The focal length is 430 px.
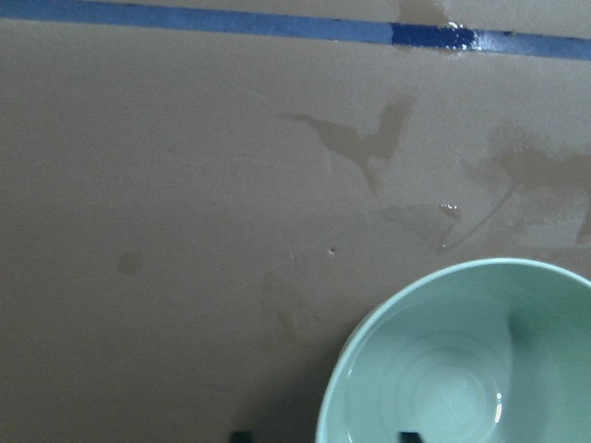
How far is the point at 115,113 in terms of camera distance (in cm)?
17.5

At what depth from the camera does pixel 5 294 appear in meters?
0.167

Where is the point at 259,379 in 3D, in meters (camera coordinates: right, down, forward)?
(-0.014, 0.063, 0.173)

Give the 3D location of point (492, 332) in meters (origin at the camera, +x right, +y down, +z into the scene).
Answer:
(0.080, 0.044, 0.174)

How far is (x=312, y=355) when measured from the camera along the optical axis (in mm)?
175

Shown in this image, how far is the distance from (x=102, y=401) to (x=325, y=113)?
147mm

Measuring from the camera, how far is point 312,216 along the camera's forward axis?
179 mm

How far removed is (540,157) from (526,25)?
0.060 metres

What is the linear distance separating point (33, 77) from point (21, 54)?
0.036 feet

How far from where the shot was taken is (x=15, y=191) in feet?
0.557

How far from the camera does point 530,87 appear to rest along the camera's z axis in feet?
0.622

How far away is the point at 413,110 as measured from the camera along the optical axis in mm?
185

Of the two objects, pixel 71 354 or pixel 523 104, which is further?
pixel 523 104

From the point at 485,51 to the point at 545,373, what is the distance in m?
0.138

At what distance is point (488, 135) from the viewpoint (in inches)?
7.35

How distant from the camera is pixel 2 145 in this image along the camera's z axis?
0.560 ft

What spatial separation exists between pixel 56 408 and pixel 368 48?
0.636 feet

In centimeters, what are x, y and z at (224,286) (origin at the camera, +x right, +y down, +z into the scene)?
(-2.9, 2.5, 17.4)
